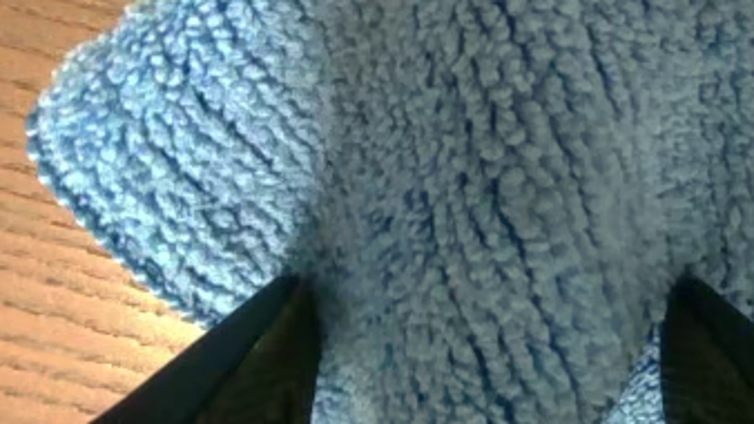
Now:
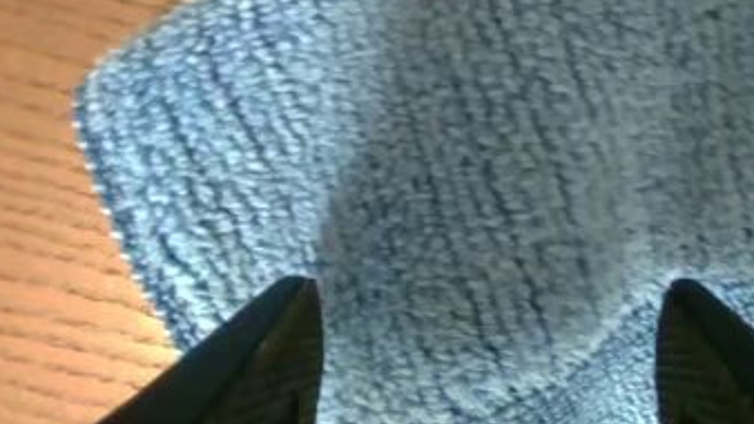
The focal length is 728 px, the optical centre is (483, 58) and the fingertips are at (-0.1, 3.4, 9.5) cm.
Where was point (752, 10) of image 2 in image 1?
out of view
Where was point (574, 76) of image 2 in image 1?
[599, 71]
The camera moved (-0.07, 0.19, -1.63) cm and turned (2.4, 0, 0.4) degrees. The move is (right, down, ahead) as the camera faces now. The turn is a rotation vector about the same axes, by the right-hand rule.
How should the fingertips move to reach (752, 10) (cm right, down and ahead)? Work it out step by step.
In image 1: out of view, so can't triangulate
Depth by eye ≈ 9.9 cm
Right of the camera = (x - centre x) × depth / focal length = (752 - 483) × 9.9 / 728 = 3.7 cm
Down from the camera = (y - centre y) × depth / focal length = (10 - 58) × 9.9 / 728 = -0.7 cm
Offset = (right, down, depth) - fingertips = (3.7, -0.7, 9.9) - (-0.1, 3.4, 9.5) = (3.8, -4.1, 0.4) cm
Between the fingers? no
